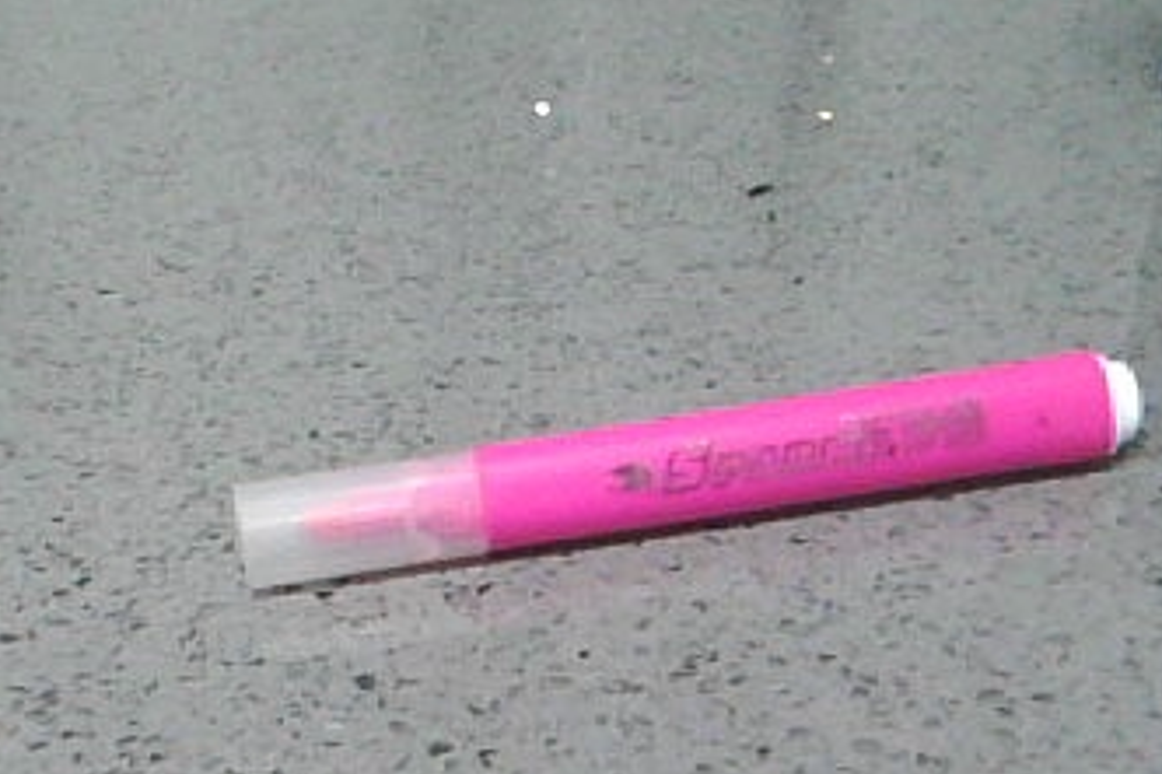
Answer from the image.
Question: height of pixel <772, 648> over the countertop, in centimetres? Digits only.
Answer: 0.0

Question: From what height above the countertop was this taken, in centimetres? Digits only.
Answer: 13.7

